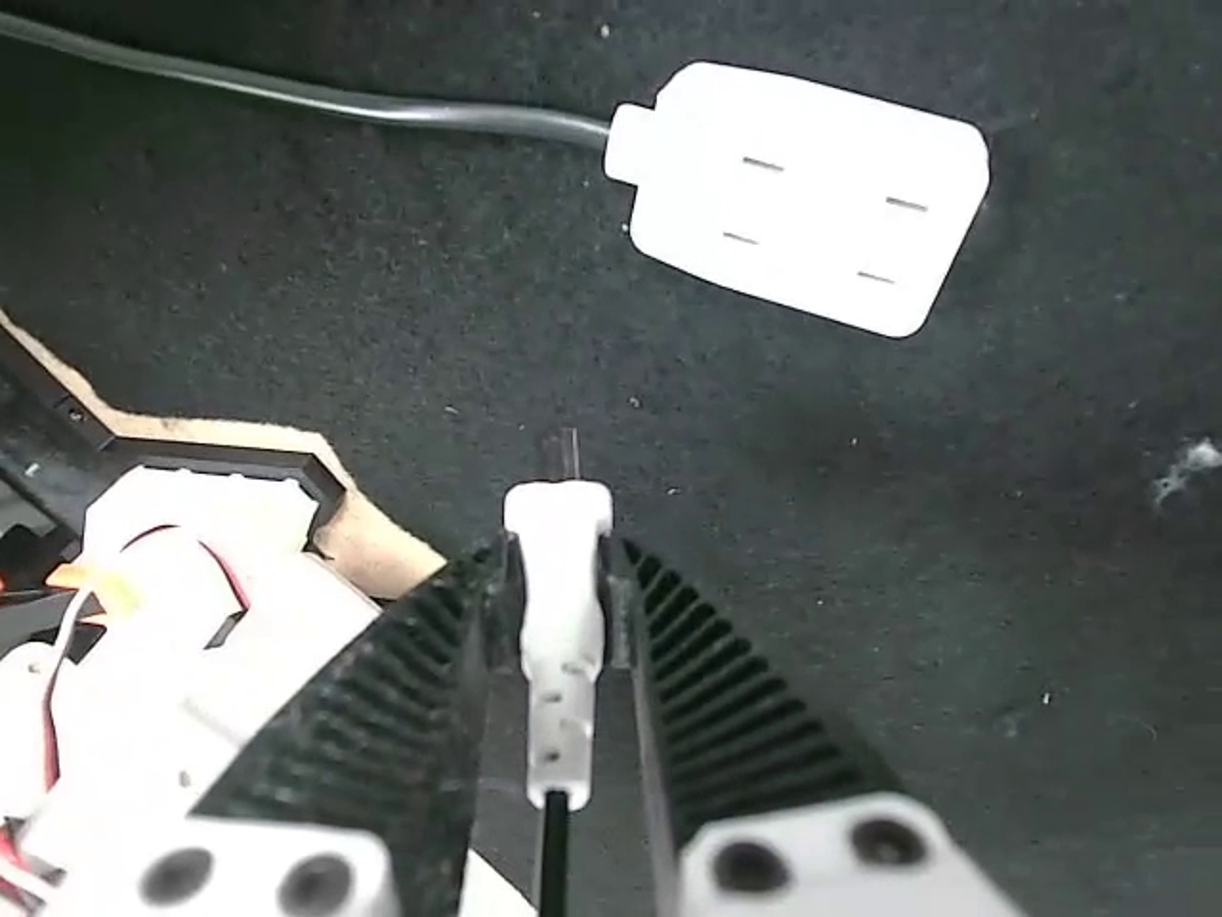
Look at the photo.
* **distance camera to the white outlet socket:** 13.6 cm.
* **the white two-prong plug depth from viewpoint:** 12.9 cm.
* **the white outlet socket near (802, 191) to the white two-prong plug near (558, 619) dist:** 7.6 cm.
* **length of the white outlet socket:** 5.8 cm.
